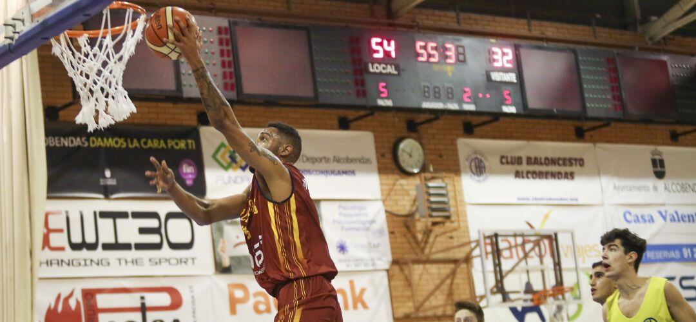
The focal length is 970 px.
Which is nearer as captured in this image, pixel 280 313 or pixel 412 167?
pixel 280 313

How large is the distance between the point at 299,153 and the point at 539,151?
11.1 metres

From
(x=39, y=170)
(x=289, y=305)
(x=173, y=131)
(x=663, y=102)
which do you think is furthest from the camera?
(x=663, y=102)

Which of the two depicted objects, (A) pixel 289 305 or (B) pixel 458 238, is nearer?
(A) pixel 289 305

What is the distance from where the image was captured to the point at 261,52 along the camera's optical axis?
12.8 metres

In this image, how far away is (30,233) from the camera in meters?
10.5

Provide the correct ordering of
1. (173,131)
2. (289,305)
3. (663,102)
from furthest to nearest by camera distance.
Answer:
(663,102) > (173,131) > (289,305)

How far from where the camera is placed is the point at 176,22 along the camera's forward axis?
5.89 meters

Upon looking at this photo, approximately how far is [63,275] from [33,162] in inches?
86.5

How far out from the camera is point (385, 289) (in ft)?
47.9

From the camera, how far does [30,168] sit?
10492mm

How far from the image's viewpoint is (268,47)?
12844 millimetres

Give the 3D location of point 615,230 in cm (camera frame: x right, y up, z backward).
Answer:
(203, -53, -740)

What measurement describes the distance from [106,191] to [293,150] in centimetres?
717

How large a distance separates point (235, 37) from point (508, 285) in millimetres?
5729

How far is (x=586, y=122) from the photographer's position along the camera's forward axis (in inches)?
682

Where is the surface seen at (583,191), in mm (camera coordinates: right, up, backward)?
(4067, -534, -16797)

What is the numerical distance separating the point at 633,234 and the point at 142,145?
7.64 m

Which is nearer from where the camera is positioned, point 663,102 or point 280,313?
point 280,313

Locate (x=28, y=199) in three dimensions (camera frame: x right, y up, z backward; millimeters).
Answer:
(-3454, -418, -10523)

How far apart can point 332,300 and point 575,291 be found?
10.4 meters

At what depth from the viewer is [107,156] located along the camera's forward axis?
12.8 m

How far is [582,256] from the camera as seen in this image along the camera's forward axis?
16.3m
